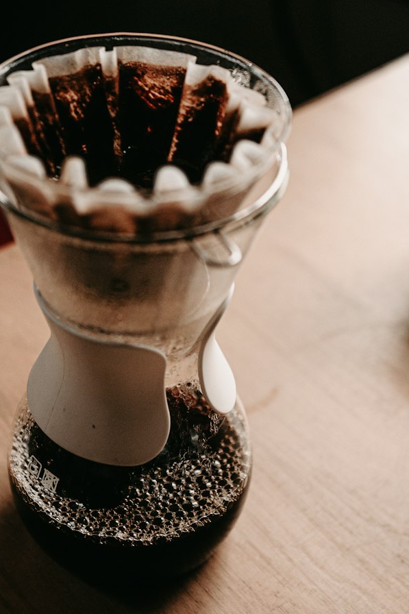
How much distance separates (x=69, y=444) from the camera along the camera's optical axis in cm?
45

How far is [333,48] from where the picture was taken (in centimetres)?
224

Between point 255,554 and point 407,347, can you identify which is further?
point 407,347

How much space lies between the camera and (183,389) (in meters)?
0.47

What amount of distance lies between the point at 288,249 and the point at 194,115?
341 millimetres

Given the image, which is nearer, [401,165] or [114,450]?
[114,450]

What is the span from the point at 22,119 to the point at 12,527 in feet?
0.92

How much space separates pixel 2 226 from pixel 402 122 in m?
0.53

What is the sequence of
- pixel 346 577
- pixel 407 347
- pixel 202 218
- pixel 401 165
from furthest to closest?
pixel 401 165 > pixel 407 347 > pixel 346 577 > pixel 202 218

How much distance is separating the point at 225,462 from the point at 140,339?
124 millimetres

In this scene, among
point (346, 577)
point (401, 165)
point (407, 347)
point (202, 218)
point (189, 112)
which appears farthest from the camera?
point (401, 165)

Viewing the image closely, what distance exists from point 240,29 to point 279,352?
5.65 ft

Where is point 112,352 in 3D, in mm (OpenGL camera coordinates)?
(-47, -23, -406)

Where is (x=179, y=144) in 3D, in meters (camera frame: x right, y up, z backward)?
(-0.01, 0.09, -0.44)

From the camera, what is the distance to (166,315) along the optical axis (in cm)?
40

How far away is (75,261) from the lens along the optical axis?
1.21 ft

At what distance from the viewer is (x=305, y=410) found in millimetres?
619

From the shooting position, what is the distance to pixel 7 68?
0.42m

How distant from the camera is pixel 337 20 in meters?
2.18

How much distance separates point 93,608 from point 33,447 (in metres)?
0.11

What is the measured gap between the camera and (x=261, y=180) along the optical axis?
0.39 m

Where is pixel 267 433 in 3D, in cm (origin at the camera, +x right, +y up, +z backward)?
(5, -10, -60)

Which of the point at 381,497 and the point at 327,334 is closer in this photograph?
the point at 381,497
